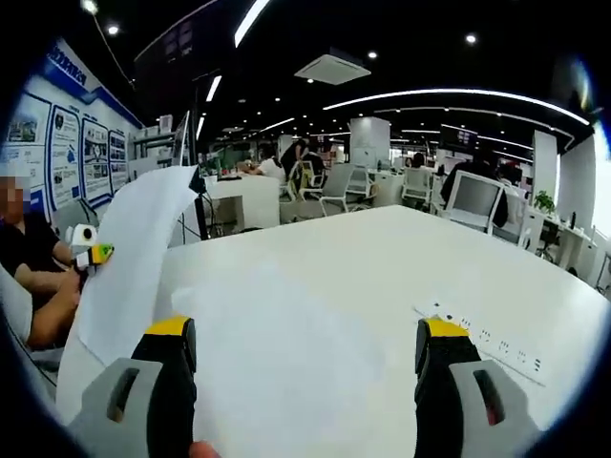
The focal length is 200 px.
> How far does the surface at (156,224) lie from the point of view of this shot? Report lengths in cm.
about 18.9 cm
> the depth at the surface at (379,200)? Report lengths in cm.
about 343.5 cm
> Is the surface at (218,292) at less than 50 cm from the camera?
yep
